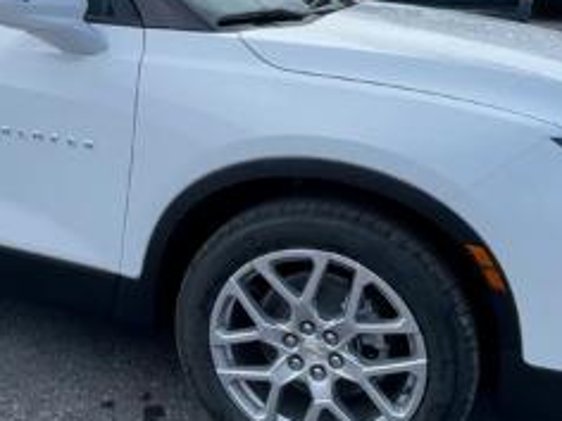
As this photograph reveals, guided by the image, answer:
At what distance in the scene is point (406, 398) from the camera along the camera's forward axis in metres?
2.59

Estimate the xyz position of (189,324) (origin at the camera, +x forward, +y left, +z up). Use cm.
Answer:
(269, 27, -33)

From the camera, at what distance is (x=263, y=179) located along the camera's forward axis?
2.56m

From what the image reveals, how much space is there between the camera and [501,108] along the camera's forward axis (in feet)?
7.92

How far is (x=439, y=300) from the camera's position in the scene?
246cm

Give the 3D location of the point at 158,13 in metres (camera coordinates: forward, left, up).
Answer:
(2.62, 0.35, 0.57)

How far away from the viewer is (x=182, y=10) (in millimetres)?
2630

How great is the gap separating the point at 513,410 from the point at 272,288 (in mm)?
693

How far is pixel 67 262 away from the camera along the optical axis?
9.16ft

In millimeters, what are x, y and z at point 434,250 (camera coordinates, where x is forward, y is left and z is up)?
(2510, -389, -103)

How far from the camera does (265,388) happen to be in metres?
2.75

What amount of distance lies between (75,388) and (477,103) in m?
1.60

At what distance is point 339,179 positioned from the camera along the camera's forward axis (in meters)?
2.46

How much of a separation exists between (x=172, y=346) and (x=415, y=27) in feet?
4.67

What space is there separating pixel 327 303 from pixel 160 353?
97cm

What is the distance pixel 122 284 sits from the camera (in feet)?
9.05

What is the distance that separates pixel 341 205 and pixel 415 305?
1.04 feet

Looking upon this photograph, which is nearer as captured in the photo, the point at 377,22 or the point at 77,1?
the point at 77,1

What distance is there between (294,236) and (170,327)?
3.66 feet

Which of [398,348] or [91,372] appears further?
[91,372]
